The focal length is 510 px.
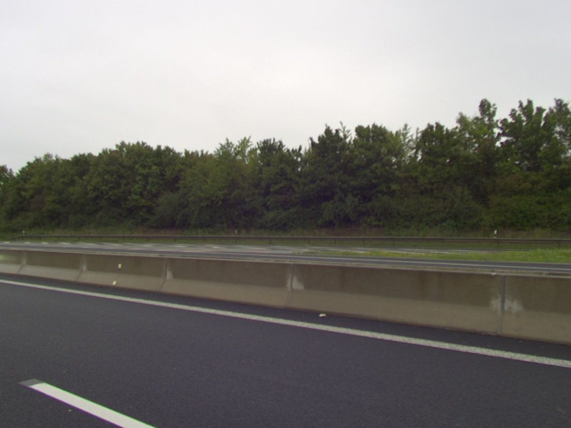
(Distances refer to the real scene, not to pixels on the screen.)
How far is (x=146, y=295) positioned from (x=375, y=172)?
40.6 metres

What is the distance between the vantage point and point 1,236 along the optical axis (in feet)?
253

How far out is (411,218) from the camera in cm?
4750

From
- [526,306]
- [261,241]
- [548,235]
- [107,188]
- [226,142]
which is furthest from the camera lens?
[107,188]

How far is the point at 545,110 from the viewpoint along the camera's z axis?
45.0m

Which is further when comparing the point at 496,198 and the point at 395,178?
the point at 395,178

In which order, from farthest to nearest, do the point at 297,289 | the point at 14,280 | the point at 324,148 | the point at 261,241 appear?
the point at 324,148, the point at 261,241, the point at 14,280, the point at 297,289

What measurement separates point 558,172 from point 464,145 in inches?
333

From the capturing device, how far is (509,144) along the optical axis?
153 ft

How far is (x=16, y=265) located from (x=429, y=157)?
131ft

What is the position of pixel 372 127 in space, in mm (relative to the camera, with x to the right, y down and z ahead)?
(8740, -8510, 52402)

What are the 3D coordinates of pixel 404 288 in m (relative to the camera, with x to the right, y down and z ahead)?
(1.77, 1.10, 7.76)

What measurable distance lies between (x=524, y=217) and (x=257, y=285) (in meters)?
38.9

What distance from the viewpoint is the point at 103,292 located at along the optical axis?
461 inches

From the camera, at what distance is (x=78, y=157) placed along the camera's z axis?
7406cm

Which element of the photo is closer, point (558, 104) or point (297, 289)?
point (297, 289)

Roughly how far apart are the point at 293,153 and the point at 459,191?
1898 cm

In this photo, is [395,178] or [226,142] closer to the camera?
[395,178]

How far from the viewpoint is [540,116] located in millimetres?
44988

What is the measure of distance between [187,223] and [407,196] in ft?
86.1

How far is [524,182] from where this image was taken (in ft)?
144

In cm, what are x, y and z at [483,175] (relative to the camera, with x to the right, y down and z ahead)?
(1773, -333, 4713)

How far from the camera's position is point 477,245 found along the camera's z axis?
140 ft
